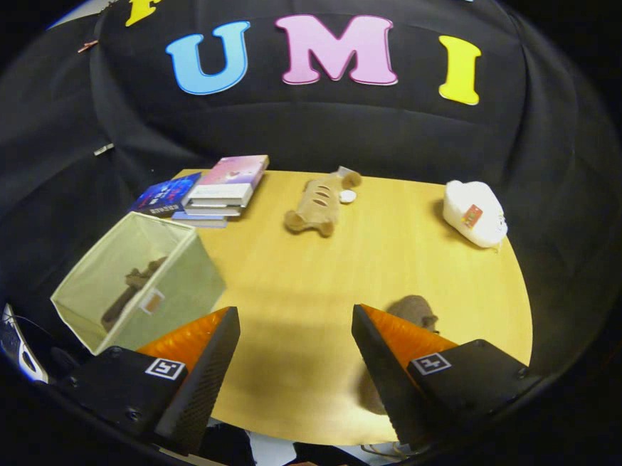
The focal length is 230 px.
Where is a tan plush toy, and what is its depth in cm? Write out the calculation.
Pixel: (320, 203)
Opposite edges: (304, 190), (339, 210)
Span in pixels = √((339 − 304)² + (210 − 190)²) = 40 px
Real span ≈ 9.8 cm
Distance = focal length × real span / span in pixels = 230 × 9.8 / 40 = 56.4 cm
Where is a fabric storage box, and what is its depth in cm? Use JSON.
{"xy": [181, 292], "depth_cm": 29.9}
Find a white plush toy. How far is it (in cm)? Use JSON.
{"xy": [472, 208], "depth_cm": 37.6}
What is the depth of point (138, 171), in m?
0.968
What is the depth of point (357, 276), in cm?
42.0
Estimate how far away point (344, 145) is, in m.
0.748
